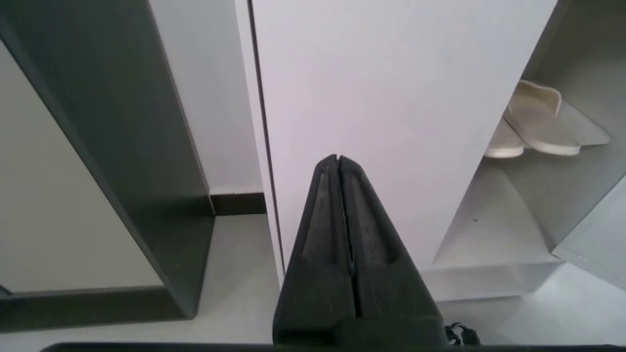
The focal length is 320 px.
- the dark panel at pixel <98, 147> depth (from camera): 34.7 cm
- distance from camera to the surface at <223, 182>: 74.7 cm
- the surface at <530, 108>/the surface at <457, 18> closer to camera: the surface at <457, 18>
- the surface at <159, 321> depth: 62.2 cm
